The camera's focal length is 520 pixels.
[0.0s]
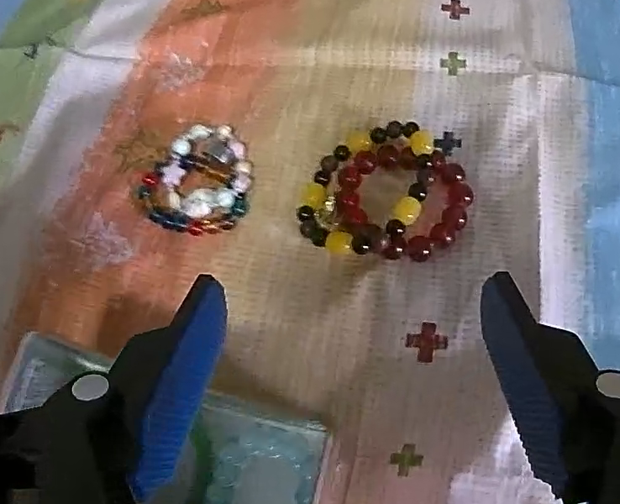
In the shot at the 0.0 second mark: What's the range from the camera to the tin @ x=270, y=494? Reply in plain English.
I'd estimate 221 mm.
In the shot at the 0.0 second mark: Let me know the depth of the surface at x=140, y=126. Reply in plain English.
Around 329 mm.
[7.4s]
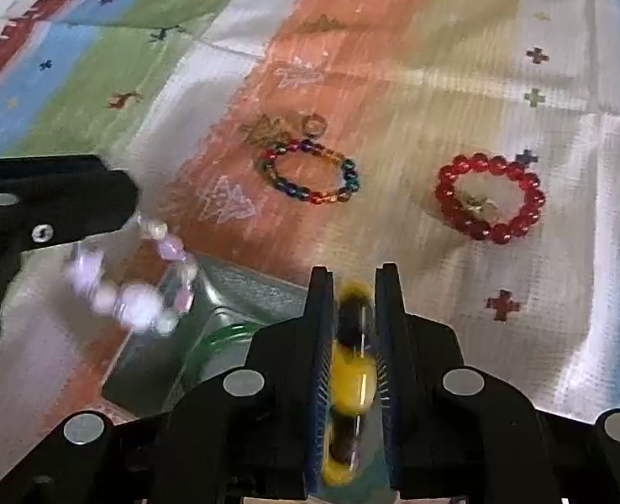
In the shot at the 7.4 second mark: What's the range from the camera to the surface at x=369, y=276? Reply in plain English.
Around 313 mm.
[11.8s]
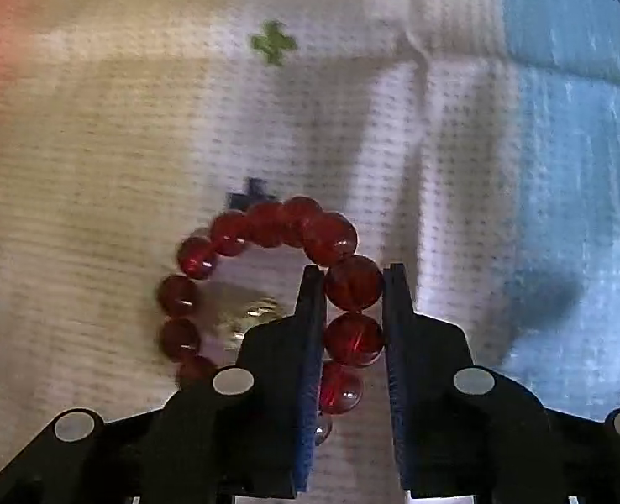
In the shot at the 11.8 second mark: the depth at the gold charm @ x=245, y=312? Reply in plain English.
The camera is 154 mm from the gold charm @ x=245, y=312.
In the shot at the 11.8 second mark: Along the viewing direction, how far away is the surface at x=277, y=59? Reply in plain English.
Roughly 170 mm.
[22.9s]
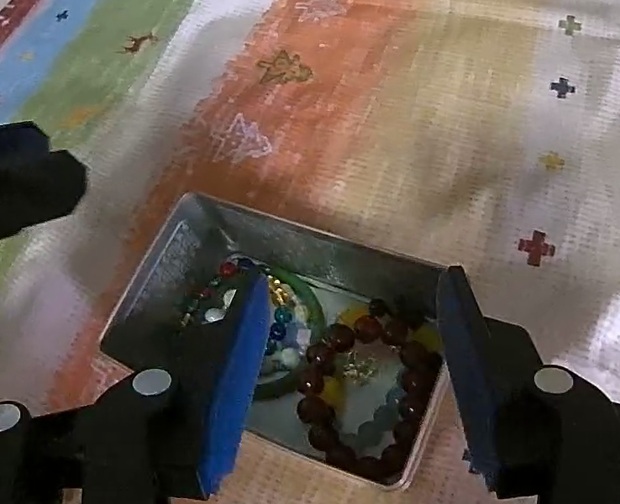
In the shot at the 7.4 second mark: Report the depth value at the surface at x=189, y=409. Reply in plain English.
76 mm from the camera.
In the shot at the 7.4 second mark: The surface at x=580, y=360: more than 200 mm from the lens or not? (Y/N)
Y
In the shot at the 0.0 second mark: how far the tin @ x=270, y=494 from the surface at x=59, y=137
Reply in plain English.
It's about 272 mm.
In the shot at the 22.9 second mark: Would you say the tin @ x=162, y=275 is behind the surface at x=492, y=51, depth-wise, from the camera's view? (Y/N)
N
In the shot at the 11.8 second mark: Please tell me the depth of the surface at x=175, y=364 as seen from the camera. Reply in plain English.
The depth is 151 mm.
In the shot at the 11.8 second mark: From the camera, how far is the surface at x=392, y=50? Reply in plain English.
166 mm from the camera.
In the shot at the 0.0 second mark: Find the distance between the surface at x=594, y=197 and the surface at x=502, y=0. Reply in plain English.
About 166 mm apart.
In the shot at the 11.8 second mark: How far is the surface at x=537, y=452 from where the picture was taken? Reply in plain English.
65 mm or so.
